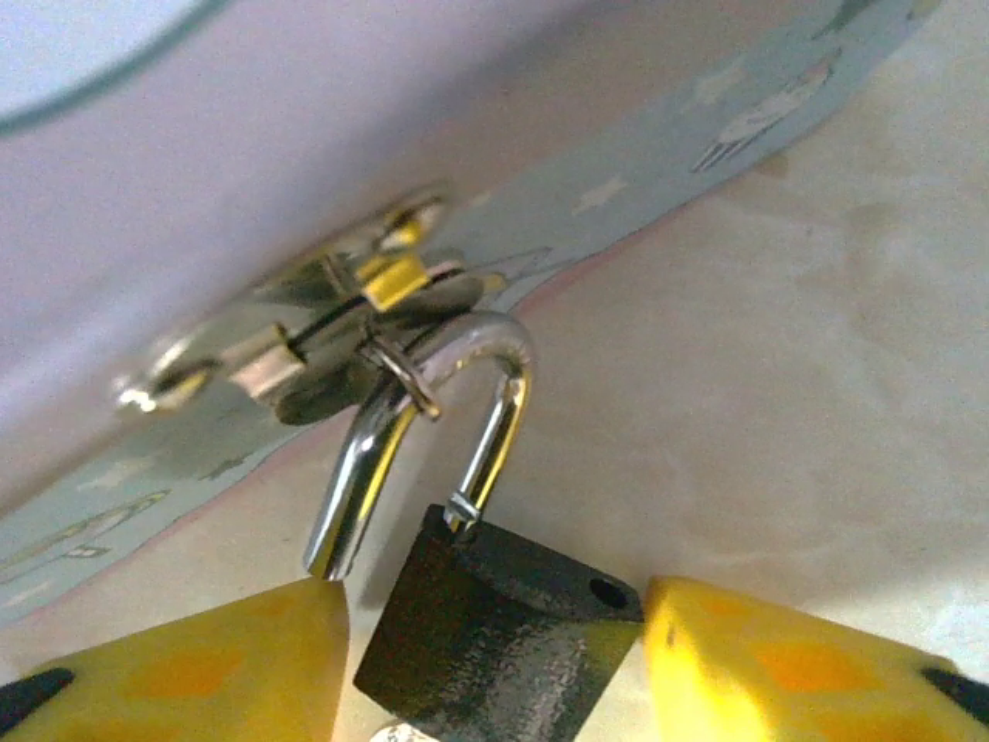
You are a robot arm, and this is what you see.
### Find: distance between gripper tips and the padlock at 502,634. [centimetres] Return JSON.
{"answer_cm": 0.9}

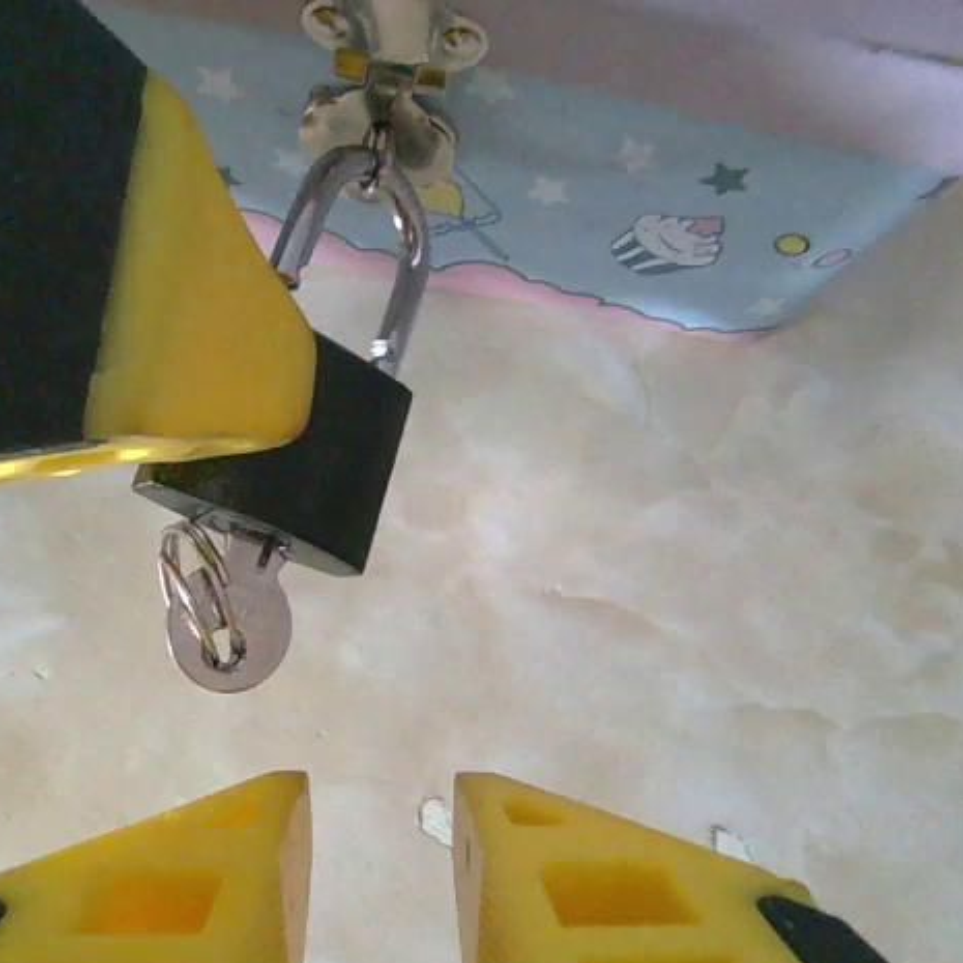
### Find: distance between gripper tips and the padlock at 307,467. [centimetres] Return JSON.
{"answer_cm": 4.2}

